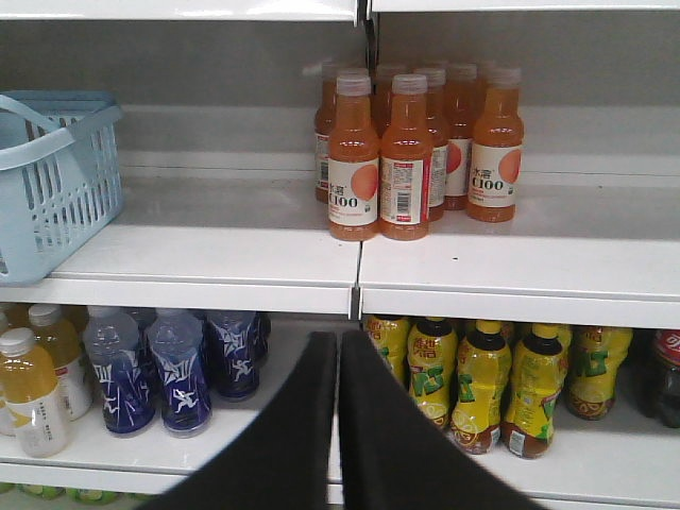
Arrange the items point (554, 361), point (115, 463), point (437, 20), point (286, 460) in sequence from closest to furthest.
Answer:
1. point (286, 460)
2. point (554, 361)
3. point (115, 463)
4. point (437, 20)

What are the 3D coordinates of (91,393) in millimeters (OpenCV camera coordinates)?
(-378, 239, 814)

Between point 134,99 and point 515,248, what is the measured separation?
636mm

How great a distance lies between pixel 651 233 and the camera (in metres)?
0.677

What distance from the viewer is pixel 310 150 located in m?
0.862

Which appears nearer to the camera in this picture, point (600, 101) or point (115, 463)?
point (115, 463)

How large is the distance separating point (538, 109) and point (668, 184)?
236 mm

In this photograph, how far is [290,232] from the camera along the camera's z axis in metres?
0.694

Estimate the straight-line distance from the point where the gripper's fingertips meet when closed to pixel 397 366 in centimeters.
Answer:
65.6

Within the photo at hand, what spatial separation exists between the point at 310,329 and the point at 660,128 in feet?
2.178

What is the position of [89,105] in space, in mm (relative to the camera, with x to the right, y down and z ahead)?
(-323, -173, 689)

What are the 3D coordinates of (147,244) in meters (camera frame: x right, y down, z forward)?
(-0.239, 0.008, 0.660)

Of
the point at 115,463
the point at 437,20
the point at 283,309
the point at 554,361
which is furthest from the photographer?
the point at 437,20

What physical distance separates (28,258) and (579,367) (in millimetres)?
714

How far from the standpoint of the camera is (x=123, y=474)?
713mm

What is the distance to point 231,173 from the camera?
88.5cm

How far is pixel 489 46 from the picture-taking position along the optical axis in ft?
2.556

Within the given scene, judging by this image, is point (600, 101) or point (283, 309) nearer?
point (283, 309)

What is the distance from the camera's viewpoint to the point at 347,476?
0.090 metres

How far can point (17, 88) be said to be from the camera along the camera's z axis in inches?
34.24

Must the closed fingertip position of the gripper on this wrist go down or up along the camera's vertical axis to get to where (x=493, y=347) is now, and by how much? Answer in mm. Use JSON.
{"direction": "down", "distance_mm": 108}

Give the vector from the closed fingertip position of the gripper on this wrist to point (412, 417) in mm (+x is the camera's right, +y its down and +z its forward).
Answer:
(11, -2, -39)

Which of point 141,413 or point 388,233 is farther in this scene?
point 141,413

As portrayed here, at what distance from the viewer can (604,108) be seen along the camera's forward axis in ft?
2.606

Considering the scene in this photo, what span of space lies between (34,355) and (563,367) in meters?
0.675

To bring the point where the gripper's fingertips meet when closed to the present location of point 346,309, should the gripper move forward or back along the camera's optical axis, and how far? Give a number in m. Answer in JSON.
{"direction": "forward", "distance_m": 0.449}

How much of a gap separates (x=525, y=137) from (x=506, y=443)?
1.493 ft
